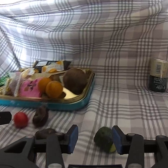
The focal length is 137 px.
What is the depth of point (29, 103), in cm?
29.6
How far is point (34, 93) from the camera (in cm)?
30.8
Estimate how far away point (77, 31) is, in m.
0.359
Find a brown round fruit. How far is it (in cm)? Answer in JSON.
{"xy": [75, 80], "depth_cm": 31.7}
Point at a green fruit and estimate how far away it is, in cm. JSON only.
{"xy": [104, 140], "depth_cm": 19.5}
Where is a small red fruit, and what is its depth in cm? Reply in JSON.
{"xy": [20, 119], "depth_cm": 24.0}
